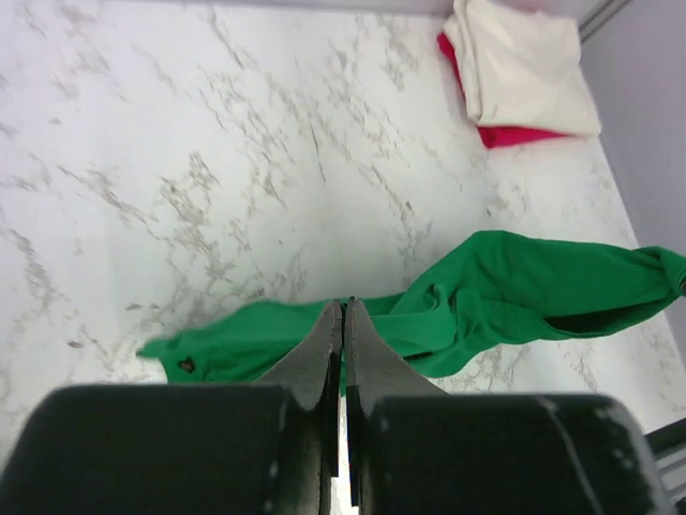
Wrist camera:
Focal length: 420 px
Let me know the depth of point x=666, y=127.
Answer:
about 69.0 centimeters
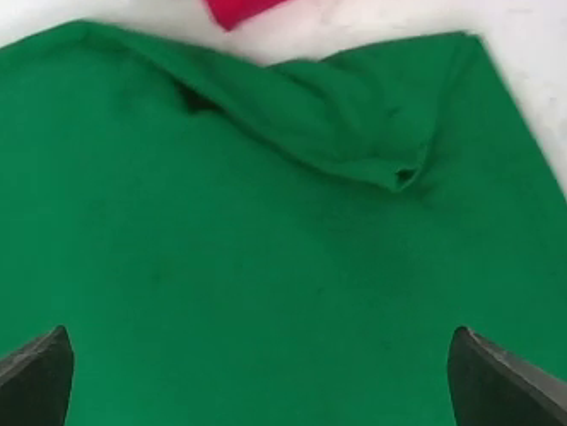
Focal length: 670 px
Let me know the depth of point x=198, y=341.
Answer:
about 32.8 centimeters
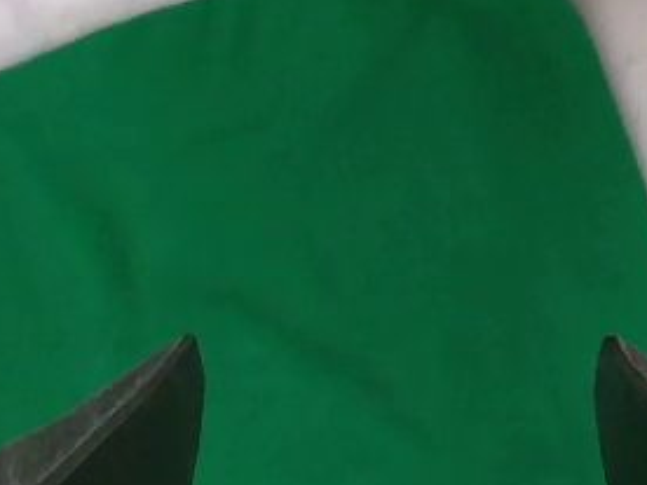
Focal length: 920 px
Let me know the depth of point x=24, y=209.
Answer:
about 29.1 centimeters
